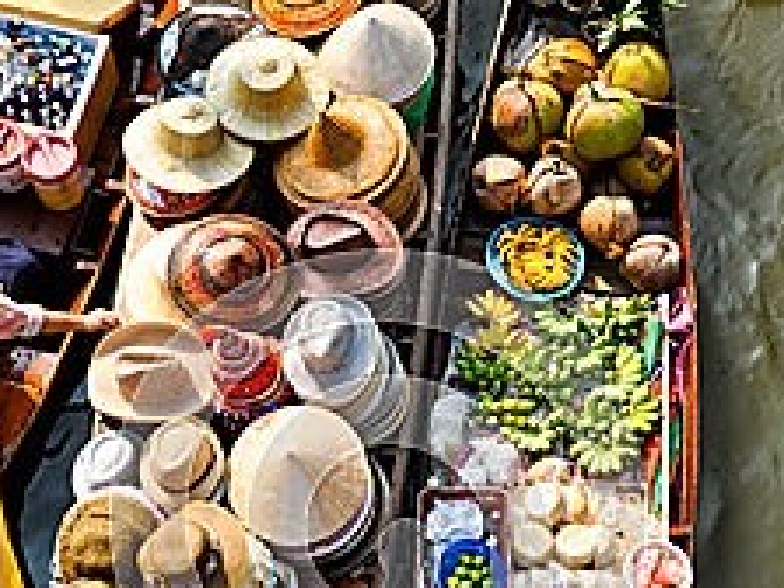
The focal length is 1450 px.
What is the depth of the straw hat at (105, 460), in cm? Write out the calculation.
Edge pixels: (74, 498), (139, 439)
Real span ≈ 32.5 cm
Apparent span = sqrt((139 - 74)^2 + (498 - 439)^2) = 88 px
Depth = focal length * real span / apparent span = 1450 * 32.5 / 88 = 535.5 cm
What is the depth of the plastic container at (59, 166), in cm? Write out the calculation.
Edge pixels: (56, 132), (56, 212)
Real span ≈ 36.3 cm
Apparent span = 212 - 132 = 80 px
Depth = focal length * real span / apparent span = 1450 * 36.3 / 80 = 657.9 cm
